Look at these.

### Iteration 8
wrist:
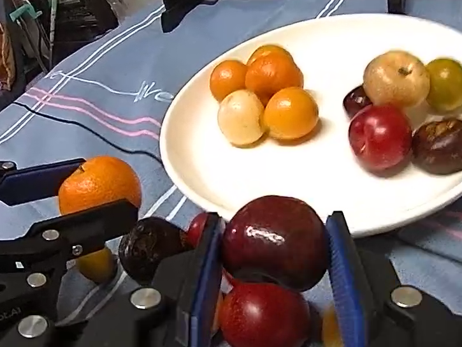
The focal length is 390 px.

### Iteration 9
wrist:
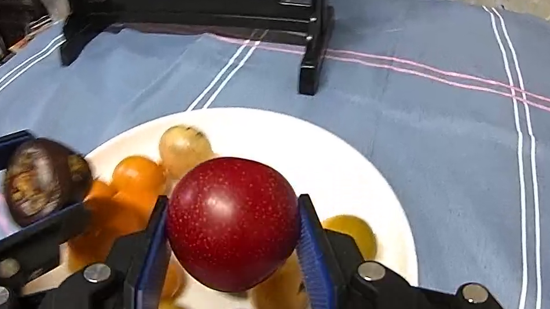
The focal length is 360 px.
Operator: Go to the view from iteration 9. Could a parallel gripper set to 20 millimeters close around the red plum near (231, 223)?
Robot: No.
